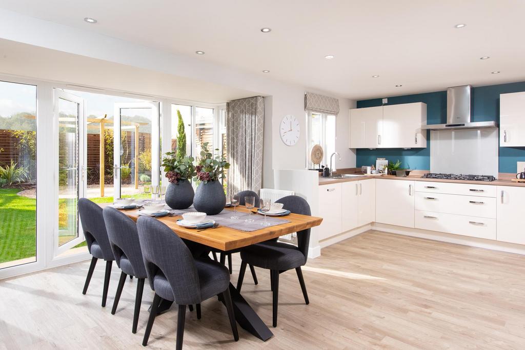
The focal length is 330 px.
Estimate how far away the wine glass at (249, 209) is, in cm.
252.3
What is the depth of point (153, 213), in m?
2.69
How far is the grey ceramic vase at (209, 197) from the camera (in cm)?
265.8
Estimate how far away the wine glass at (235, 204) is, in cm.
274.8
